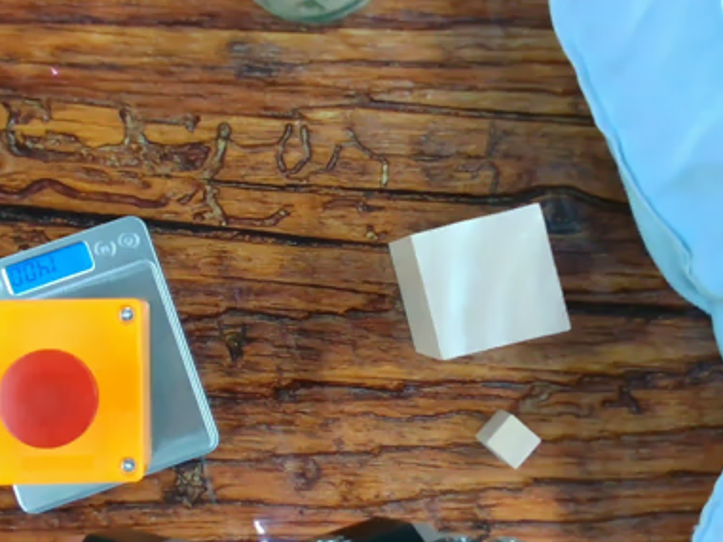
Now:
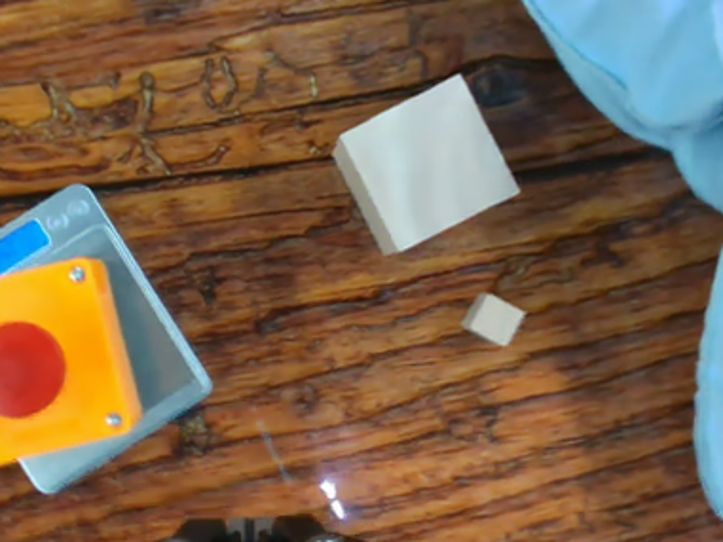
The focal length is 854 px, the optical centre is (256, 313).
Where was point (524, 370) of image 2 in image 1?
[525, 493]
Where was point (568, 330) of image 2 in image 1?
[575, 464]
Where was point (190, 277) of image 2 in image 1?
[222, 330]
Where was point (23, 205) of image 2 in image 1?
[74, 223]
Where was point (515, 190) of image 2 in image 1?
[567, 326]
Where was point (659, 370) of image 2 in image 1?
[651, 521]
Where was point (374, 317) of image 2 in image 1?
[392, 409]
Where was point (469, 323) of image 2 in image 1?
[486, 437]
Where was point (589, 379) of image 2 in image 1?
[584, 516]
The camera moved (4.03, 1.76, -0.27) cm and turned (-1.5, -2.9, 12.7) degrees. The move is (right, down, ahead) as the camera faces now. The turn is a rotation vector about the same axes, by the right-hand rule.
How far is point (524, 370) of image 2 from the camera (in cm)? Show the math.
Same point in image 1: (525, 493)
Lens distortion: small
Corrected for the turn = (525, 493) rotated by (1.5, 2.9, -12.7) degrees = (603, 404)
Shift in x = 603 − 524 = 79 px
Pixels from centre = 603 − 256 = 347 px
Depth = (focal length × move right − pixels from centre × move ahead) ÷ shift = (854 × 4.03 − 347 × (-0.27)) ÷ 79 = (3441.62 − (-93.69)) ÷ 79 = 3535.31 ÷ 79 = 44.8 cm
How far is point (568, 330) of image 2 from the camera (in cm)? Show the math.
Same point in image 1: (575, 464)
Lens distortion: small
Corrected for the turn = (575, 464) rotated by (1.5, 2.9, -12.7) degrees = (647, 364)
Shift in x = 647 − 568 = 79 px
Pixels from centre = 647 − 256 = 391 px
Depth = (focal length × move right − pixels from centre × move ahead) ÷ shift = (854 × 4.03 − 391 × (-0.27)) ÷ 79 = (3441.62 − (-105.57)) ÷ 79 = 3547.19 ÷ 79 = 44.9 cm
